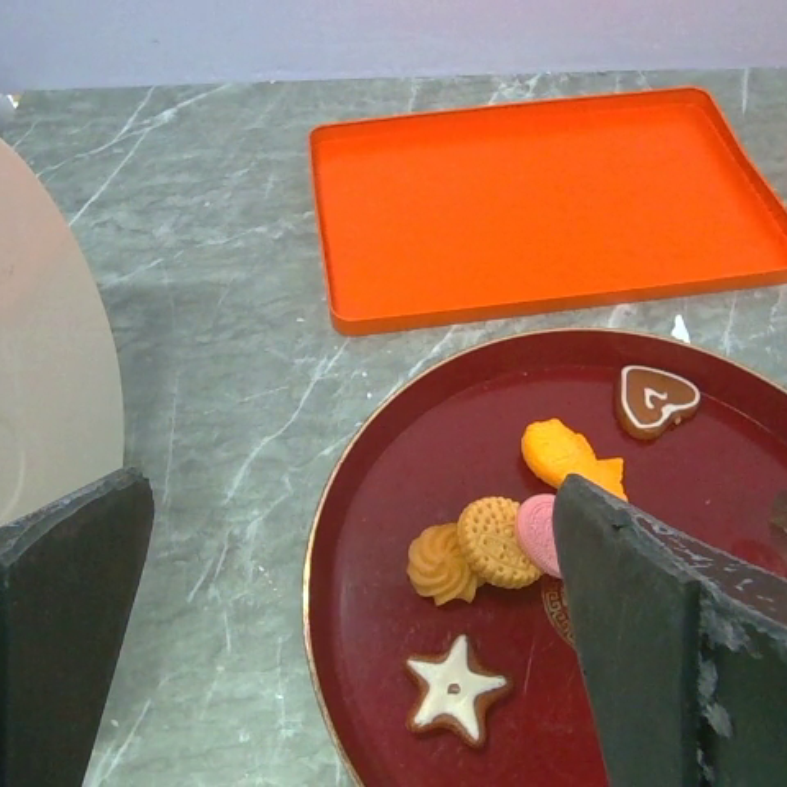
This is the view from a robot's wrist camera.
Going from the top of the image toward the bottom, which do you get to later: the brown heart cookie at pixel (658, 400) or the star?
The star.
Would the left-right distance between the star and the brown heart cookie start shrinking if the star rolled toward the right of the picture?
Yes.
If the brown heart cookie is going to bump into the star by moving sideways, it has to move which way in the picture, left or right?
Left.
